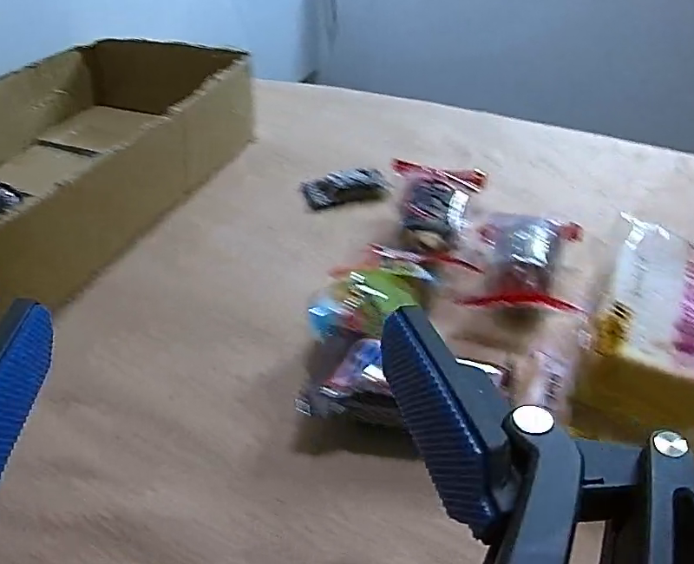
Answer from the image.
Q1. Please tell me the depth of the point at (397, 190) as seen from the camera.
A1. around 325 mm

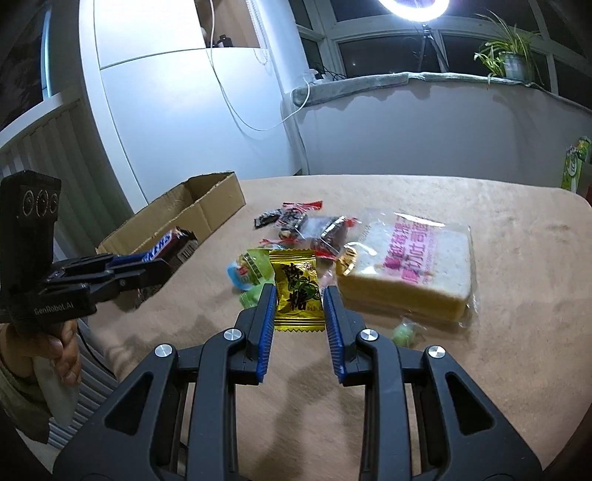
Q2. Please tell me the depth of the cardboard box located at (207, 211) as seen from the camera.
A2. around 335 mm

